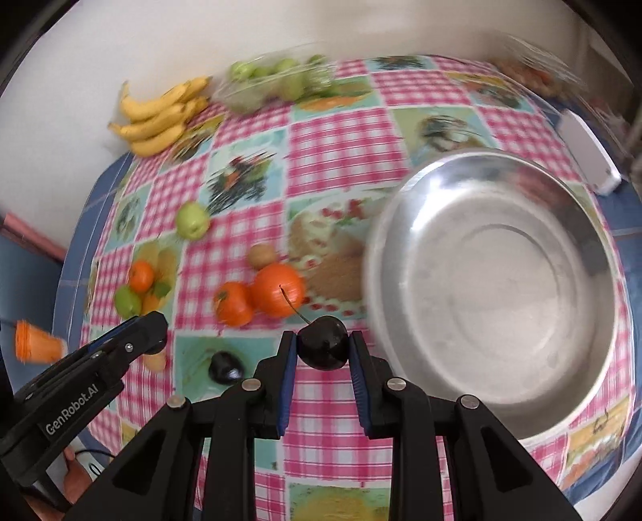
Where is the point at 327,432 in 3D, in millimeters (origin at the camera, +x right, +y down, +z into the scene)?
(6, 115, 154)

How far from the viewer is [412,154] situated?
0.699 ft

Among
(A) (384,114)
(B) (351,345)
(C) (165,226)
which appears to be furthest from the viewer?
(C) (165,226)

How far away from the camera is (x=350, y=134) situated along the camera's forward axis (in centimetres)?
24.0

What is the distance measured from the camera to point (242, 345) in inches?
7.63

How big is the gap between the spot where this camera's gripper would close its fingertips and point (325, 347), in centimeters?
1.7

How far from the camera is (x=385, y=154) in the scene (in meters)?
0.22

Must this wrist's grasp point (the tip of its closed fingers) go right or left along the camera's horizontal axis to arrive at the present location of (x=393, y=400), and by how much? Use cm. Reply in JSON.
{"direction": "right", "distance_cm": 2.3}

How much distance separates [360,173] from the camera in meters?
0.22

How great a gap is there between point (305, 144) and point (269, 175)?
5.6 centimetres

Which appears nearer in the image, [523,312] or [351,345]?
[351,345]

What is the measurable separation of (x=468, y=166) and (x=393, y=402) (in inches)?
7.69

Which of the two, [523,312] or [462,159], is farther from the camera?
[462,159]

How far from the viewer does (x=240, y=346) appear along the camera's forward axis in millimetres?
194

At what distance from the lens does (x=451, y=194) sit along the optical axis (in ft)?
0.59

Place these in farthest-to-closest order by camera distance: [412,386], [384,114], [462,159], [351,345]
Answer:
[384,114] → [462,159] → [351,345] → [412,386]

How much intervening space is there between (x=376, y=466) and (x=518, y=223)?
23.1 cm

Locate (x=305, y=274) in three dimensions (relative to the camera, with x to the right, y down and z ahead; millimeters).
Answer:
(-11, -1, 201)

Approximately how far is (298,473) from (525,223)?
11.19 inches

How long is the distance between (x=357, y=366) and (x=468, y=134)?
0.886 ft

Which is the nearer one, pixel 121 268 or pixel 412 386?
pixel 412 386

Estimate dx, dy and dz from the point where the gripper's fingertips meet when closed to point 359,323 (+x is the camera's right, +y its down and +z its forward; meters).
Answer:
(0.028, -0.001, 0.047)

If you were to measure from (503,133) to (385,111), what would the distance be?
149 millimetres

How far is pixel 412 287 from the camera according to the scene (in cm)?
17.3

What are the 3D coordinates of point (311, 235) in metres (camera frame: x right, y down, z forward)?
(-0.007, -0.035, 0.211)

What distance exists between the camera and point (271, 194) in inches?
9.38

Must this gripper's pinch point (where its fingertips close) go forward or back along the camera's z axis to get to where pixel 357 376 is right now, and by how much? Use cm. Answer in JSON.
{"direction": "back", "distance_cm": 3.8}
